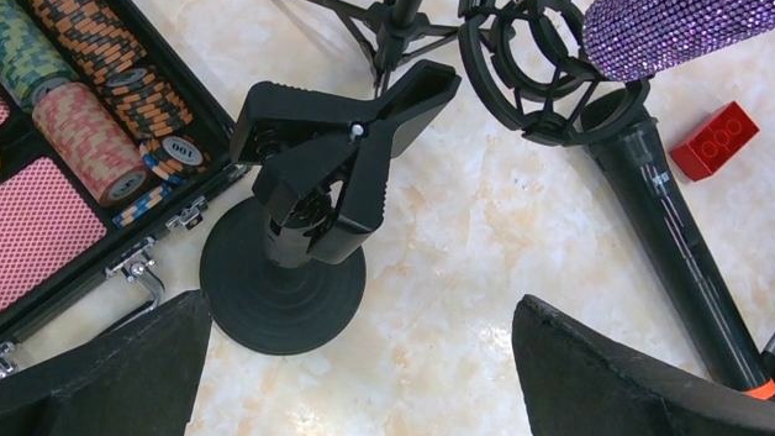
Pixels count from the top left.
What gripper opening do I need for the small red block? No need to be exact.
The small red block: about 0.03 m.
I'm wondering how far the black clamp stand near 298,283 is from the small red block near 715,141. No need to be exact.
Around 0.34 m.
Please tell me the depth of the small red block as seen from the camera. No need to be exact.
Depth: 0.41 m.
